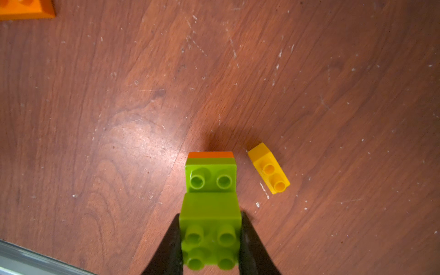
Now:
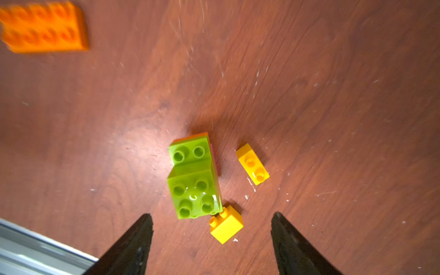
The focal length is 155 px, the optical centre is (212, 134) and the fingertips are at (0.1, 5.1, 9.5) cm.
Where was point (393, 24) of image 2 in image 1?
out of view
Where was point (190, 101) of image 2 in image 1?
[192, 88]
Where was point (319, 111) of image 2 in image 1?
[354, 103]
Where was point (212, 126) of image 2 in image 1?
[219, 120]
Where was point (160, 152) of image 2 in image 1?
[154, 152]
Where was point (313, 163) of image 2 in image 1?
[340, 166]
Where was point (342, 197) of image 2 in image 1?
[369, 205]
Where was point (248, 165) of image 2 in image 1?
[266, 171]
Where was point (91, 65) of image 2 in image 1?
[59, 38]
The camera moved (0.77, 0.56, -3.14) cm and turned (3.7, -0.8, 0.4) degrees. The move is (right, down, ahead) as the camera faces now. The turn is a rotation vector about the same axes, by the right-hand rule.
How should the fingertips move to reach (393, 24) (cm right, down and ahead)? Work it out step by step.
Same point in image 1: out of view, so can't triangulate
Depth ≈ 13.6 cm
Right of the camera ≈ 16.0 cm
Down from the camera ≈ -9.0 cm
From the fingertips = (right, down, depth) − fingertips = (16.0, -9.0, 13.6) − (0.1, 5.1, 9.5) = (15.9, -14.1, 4.1) cm
Between the fingers? no
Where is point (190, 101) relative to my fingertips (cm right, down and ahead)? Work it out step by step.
Same point in image 1: (192, 88)
Lens distortion: small
Corrected for the turn = (192, 88) rotated by (-3.7, 0.8, -0.4) degrees = (194, 99)
Disparity in x = 194 − 190 = 4 px, too small to triangulate
Depth ≈ 15.2 cm
Right of the camera ≈ -2.2 cm
Down from the camera ≈ -3.0 cm
From the fingertips = (right, down, depth) − fingertips = (-2.2, -3.0, 15.2) − (0.1, 5.1, 9.5) = (-2.3, -8.1, 5.7) cm
Between the fingers? no
